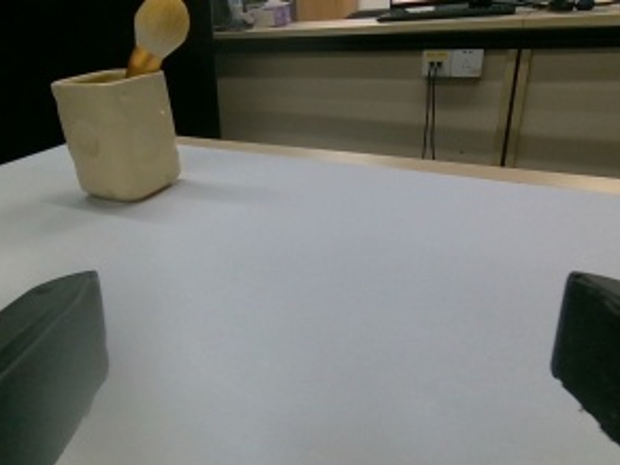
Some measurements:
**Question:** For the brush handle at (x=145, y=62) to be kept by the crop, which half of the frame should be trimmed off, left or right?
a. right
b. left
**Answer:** a.

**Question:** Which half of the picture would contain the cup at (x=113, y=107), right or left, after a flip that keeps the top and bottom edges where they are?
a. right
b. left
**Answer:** a.

